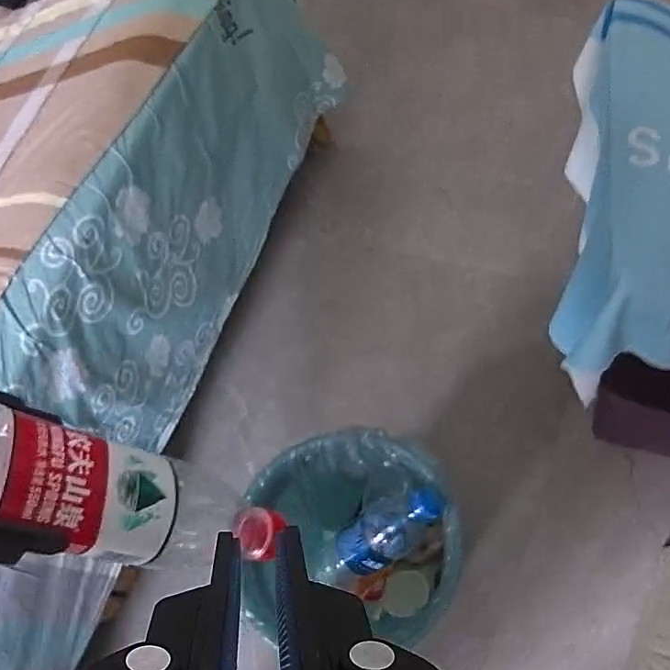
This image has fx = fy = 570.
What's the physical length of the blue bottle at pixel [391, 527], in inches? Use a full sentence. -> Physically, the blue bottle at pixel [391, 527] is about 4.9 in in length.
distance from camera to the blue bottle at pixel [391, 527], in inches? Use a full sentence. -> Seen from the camera, the blue bottle at pixel [391, 527] lies at a depth of 21.2 in.
